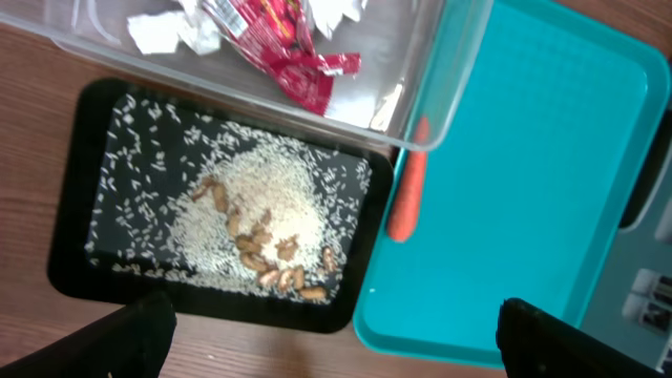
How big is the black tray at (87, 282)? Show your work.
Actual size ≈ 29.0 cm
Edges: (64, 182), (373, 240)
Apparent size = √((373 − 64)² + (240 − 182)²) = 314 px
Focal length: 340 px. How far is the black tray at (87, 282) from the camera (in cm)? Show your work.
Depth = focal length × actual size ÷ apparent size = 340 × 29.0 ÷ 314 = 31.4 cm
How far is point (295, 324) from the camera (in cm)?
35.6
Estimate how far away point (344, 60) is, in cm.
27.5
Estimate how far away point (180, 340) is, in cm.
34.9
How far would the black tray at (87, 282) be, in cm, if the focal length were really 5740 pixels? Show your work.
Depth = focal length × actual size ÷ apparent size = 5740 × 29.0 ÷ 314 = 530.1 cm
